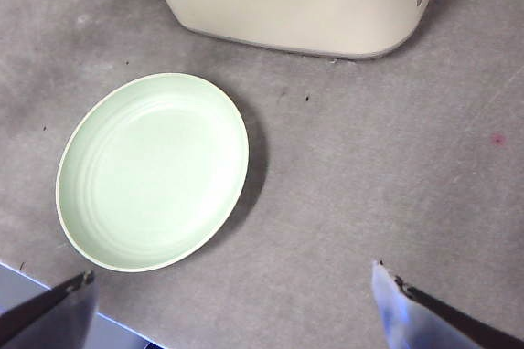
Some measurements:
[INFO] end effector advance needed to reach the plate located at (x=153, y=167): 270 mm
[INFO] the plate L-R distance from jaws: Left by 82 mm
